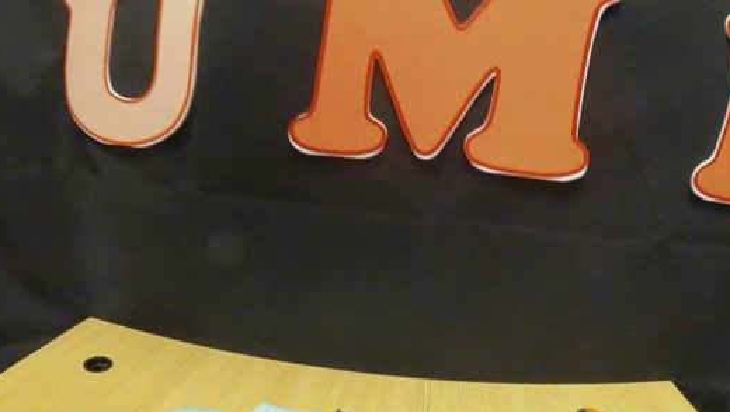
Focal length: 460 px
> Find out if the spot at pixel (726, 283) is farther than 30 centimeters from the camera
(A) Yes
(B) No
A
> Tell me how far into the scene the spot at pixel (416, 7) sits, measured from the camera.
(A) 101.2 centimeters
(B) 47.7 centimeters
B
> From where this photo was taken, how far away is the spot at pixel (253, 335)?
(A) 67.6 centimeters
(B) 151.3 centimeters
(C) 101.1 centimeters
A
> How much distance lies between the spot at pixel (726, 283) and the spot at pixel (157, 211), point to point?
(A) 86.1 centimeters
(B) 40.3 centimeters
A
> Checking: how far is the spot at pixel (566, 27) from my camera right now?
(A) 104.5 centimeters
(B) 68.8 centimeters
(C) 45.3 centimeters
C
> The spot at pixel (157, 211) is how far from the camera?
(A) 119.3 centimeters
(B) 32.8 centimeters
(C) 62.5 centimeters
C
